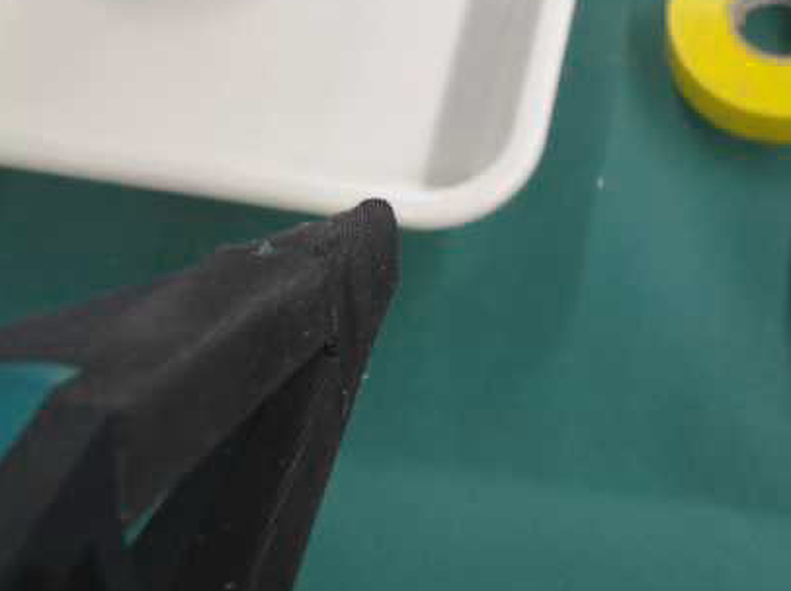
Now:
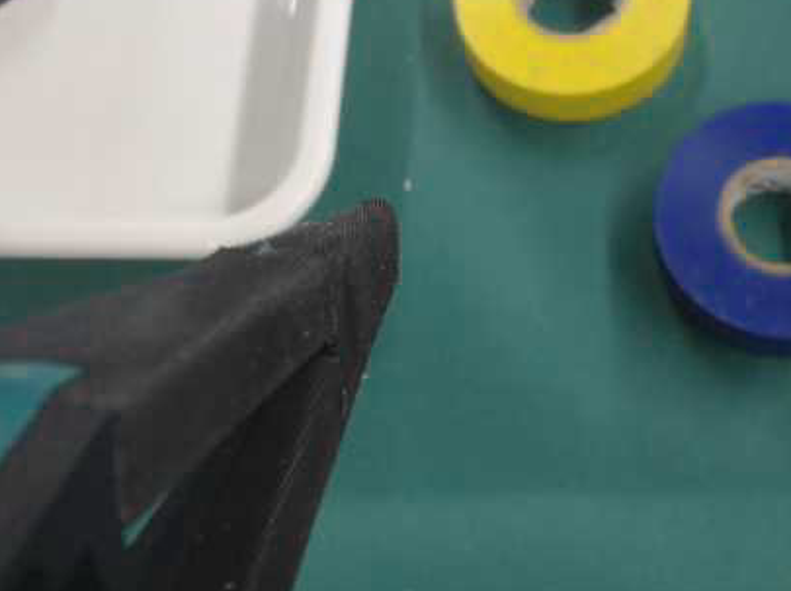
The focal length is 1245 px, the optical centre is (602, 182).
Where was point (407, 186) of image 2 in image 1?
[599, 184]
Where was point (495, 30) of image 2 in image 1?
[704, 42]
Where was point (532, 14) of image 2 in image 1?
[740, 31]
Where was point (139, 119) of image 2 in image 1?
[348, 83]
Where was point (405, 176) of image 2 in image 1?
[598, 174]
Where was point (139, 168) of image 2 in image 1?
[343, 130]
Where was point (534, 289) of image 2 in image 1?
[711, 302]
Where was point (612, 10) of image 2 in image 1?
out of view
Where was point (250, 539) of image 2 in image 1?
on the gripper
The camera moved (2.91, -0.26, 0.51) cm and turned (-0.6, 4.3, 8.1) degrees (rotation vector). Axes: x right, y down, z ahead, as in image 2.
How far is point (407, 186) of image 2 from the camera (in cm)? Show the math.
Same point in image 1: (599, 184)
Lens distortion: small
Without the rotation = (599, 184) rotated by (0.6, -4.3, -8.1) degrees = (505, 178)
Disparity in x = 505 - 407 = 98 px
Pixels from centre = 505 - 602 = -97 px
Depth = (focal length * move right - pixels from centre * move ahead) / disparity = (1245 * 2.91 - (-97) * 0.51) / 98 = (3622.95 - (-49.47)) / 98 = 3672.42 / 98 = 37.5 cm
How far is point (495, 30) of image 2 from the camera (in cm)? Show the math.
Same point in image 1: (704, 42)
Lens distortion: small
Without the rotation = (704, 42) rotated by (0.6, -4.3, -8.1) degrees = (589, 23)
Disparity in x = 589 - 495 = 94 px
Pixels from centre = 589 - 602 = -13 px
Depth = (focal length * move right - pixels from centre * move ahead) / disparity = (1245 * 2.91 - (-13) * 0.51) / 94 = (3622.95 - (-6.63)) / 94 = 3629.58 / 94 = 38.6 cm
